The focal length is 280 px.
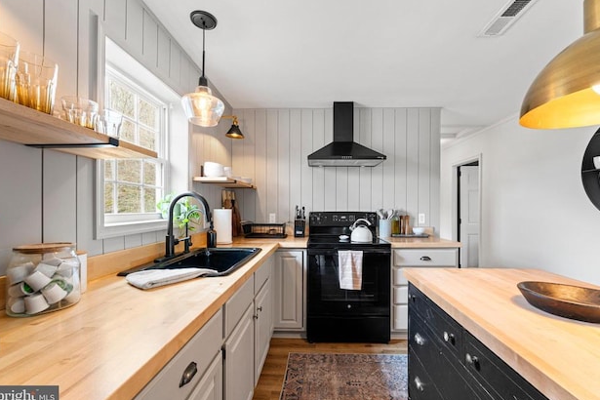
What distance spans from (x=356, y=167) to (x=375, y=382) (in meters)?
2.10

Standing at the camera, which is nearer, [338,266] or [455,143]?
[338,266]

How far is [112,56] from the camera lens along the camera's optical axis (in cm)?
151

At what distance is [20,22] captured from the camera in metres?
0.96

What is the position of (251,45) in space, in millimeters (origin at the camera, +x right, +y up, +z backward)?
(-349, 1110, -2036)

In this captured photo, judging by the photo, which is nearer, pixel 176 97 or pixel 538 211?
pixel 176 97

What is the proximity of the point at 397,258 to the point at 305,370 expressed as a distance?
1.23 meters

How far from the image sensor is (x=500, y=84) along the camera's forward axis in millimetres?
2651

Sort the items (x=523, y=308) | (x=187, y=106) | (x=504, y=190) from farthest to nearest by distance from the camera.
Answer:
(x=504, y=190)
(x=187, y=106)
(x=523, y=308)

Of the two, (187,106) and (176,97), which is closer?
(187,106)

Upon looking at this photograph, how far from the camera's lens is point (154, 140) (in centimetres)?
208

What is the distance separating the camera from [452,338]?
3.58ft

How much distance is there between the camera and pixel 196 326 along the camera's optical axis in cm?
88

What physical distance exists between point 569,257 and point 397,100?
2.37 m

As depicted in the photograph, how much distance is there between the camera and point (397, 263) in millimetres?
2601

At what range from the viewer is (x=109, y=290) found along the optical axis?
3.70ft

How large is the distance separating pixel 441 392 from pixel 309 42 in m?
2.14

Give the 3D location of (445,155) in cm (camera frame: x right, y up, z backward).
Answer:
(291, 89, -563)

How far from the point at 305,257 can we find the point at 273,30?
1.79 metres

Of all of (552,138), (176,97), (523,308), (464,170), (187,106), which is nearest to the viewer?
(523,308)

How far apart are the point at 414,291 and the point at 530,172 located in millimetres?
3062

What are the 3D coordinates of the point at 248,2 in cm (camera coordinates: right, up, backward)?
(-29, 112, -160)

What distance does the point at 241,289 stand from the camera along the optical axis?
4.78 ft
